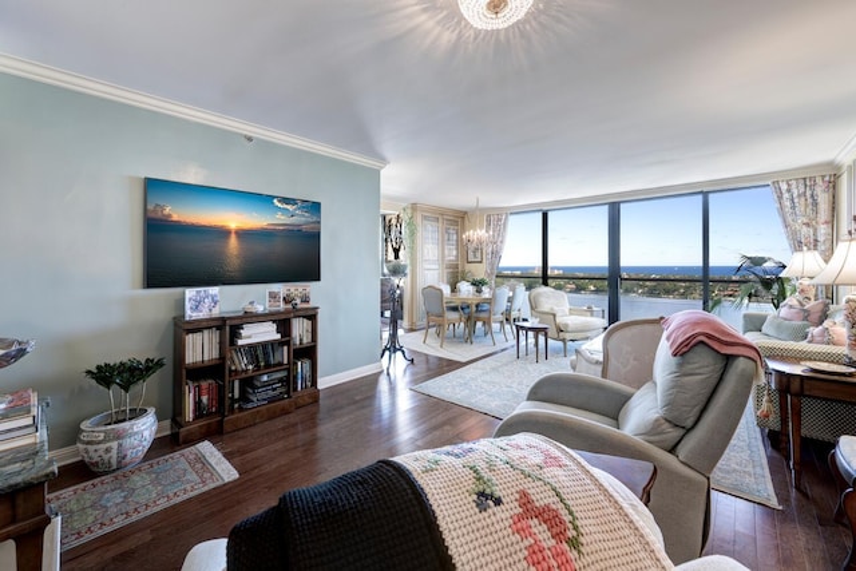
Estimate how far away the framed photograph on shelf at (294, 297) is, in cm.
333.1
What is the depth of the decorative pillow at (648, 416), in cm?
143.9
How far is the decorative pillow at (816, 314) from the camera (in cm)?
325.2
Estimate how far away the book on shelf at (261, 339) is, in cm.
285.8
